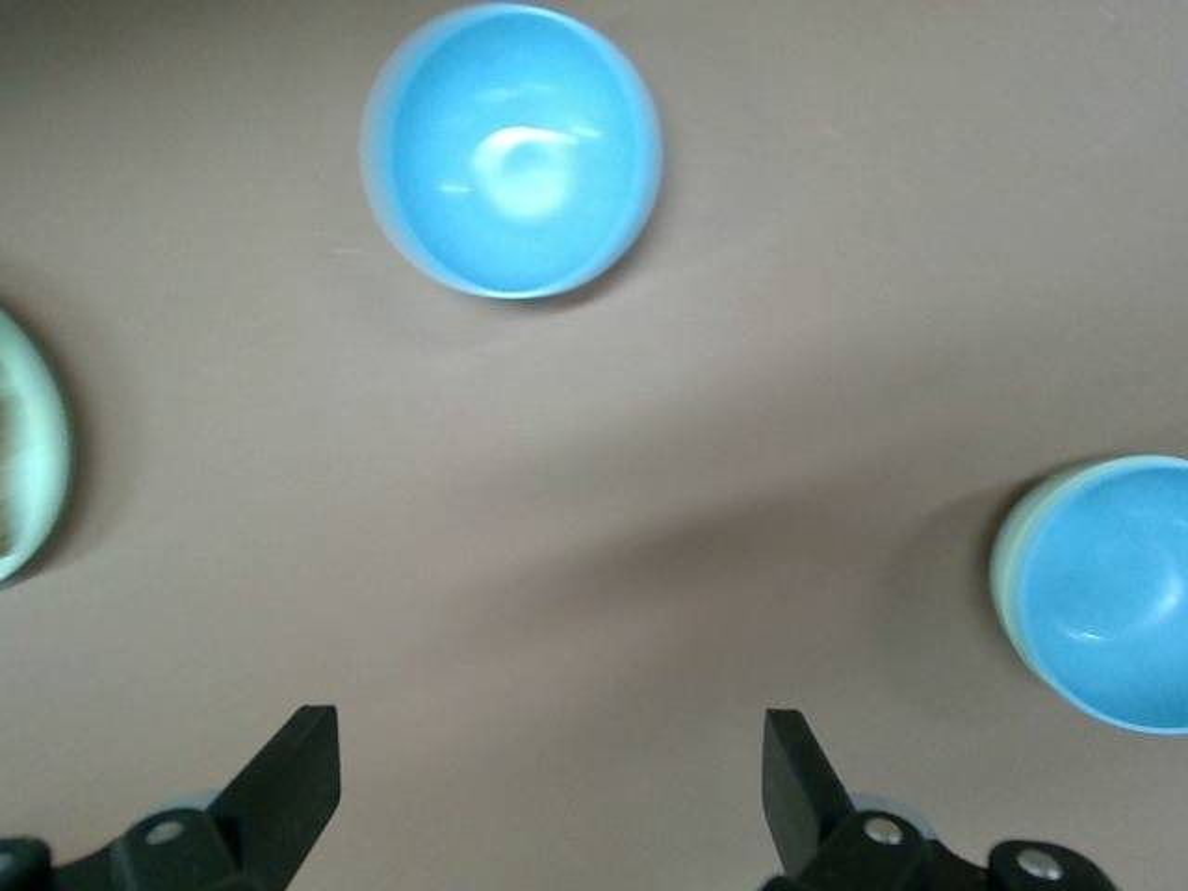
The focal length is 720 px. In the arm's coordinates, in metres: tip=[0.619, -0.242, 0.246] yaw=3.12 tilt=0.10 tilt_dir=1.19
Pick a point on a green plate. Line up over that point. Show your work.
Green plate: pixel (34, 426)
Where the gripper would land: (597, 479)
Offset right in the picture: about -0.331 m
Offset up in the picture: about 0.037 m
Picture right, in the arm's axes = (cos(yaw), sin(yaw)) = (cos(3.12), sin(3.12)) = (-1.000, 0.022)
Picture up, in the arm's axes = (-sin(yaw), cos(yaw)) = (-0.022, -1.000)
Move = offset right * picture right + offset up * picture up = -0.331 * (-1.000, 0.022) + 0.037 * (-0.022, -1.000) = (0.330, -0.044) m
Goal = tip + move = (0.619, -0.242) + (0.330, -0.044) = (0.949, -0.286) m
Distance to move = sqrt(0.330^2 + (-0.044)^2) = 0.333 m
Already lined up (within 0.02 m)? 0.333 >= 0.02, so no
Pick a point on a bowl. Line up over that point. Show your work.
Bowl: pixel (1090, 552)
Where the gripper would land: (597, 479)
Offset right in the picture: about 0.281 m
Offset up in the picture: about -0.043 m
Picture right, in the arm's axes = (cos(yaw), sin(yaw)) = (cos(3.12), sin(3.12)) = (-1.000, 0.022)
Picture up, in the arm's axes = (-sin(yaw), cos(yaw)) = (-0.022, -1.000)
Move = offset right * picture right + offset up * picture up = 0.281 * (-1.000, 0.022) + (-0.043) * (-0.022, -1.000) = (-0.280, 0.049) m
Goal = tip + move = (0.619, -0.242) + (-0.280, 0.049) = (0.339, -0.193) m
Distance to move = sqrt((-0.280)^2 + 0.049^2) = 0.284 m
Already lined up (within 0.02 m)? 0.284 >= 0.02, so no
